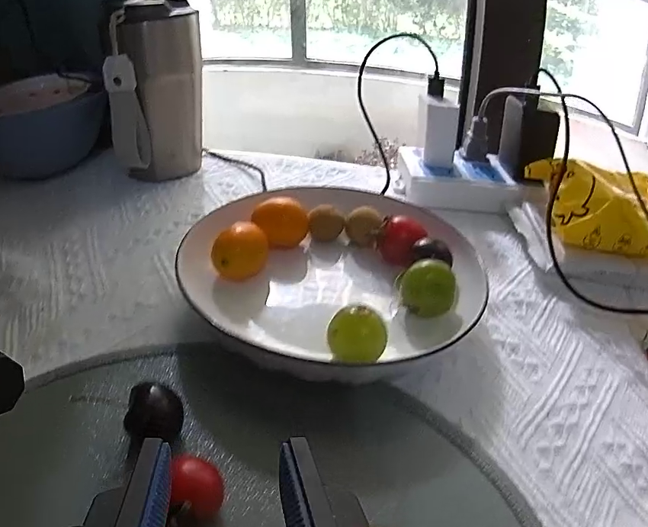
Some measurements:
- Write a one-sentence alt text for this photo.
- A gripper reaches towards a small red fruit in front of a dish of colourful fruit on a table by a window.
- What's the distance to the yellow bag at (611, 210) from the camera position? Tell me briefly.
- Roughly 28.8 cm from the viewpoint.
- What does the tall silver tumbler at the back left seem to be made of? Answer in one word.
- Metal
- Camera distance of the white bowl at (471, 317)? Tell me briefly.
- Its depth is about 23.0 cm.
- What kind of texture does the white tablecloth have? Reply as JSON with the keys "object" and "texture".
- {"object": "tablecloth", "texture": "raised woven pattern"}
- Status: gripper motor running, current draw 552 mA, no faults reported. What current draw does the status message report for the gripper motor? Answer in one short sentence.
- The gripper motor is drawing 552 mA.
